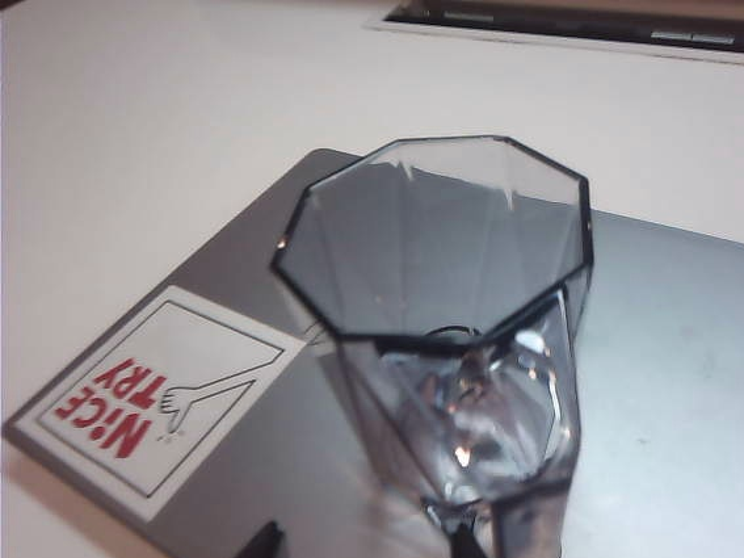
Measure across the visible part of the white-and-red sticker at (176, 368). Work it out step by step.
Physical size ≈ 9.1 cm
Edge pixels: (83, 473), (229, 309)
Size in the image = √((229 − 83)² + (473 − 309)²) = 220 px
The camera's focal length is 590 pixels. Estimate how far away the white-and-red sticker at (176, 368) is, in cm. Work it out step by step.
Depth = focal length × physical size / size in the image = 590 × 9.1 / 220 = 24.4 cm
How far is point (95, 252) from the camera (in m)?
0.37
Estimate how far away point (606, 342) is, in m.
0.24
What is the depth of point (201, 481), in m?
0.23
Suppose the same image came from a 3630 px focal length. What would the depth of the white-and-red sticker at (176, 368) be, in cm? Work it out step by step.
Depth = focal length × physical size / size in the image = 3630 × 9.1 / 220 = 150.2 cm
